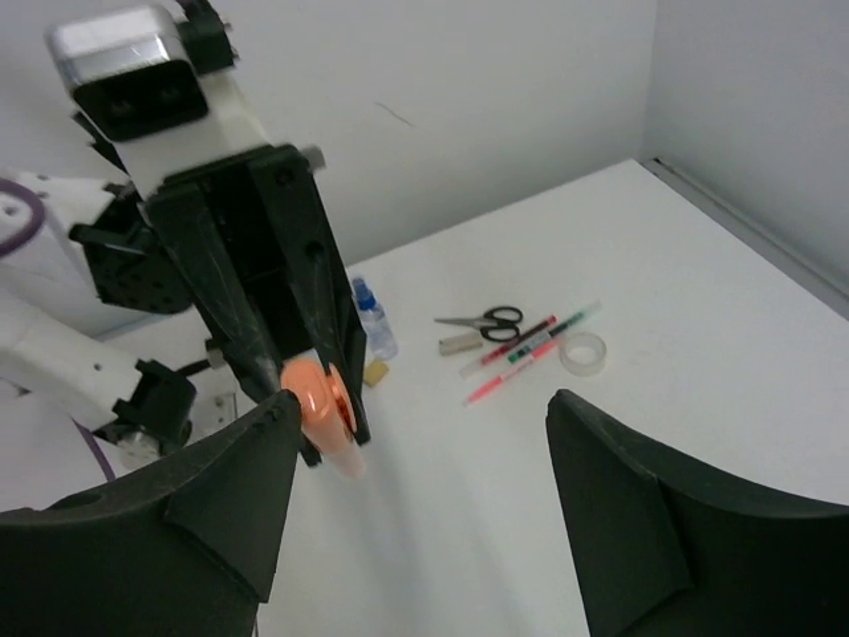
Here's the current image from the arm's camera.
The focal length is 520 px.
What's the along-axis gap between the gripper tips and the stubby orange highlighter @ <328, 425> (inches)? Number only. 0.3
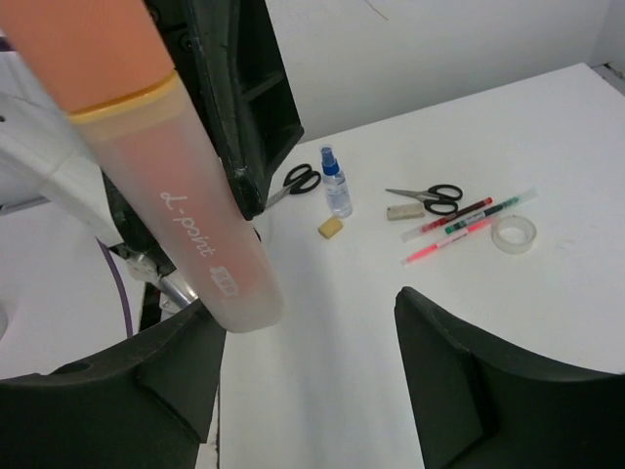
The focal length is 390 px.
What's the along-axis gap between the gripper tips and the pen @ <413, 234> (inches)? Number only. 11.3
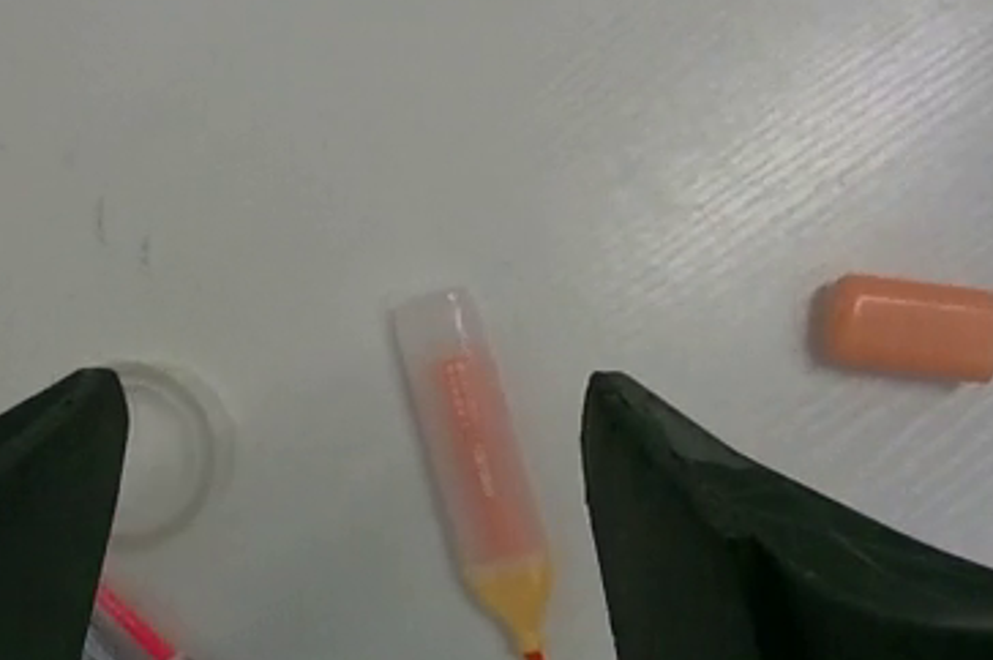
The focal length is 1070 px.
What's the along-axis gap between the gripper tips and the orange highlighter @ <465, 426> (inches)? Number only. 2.7
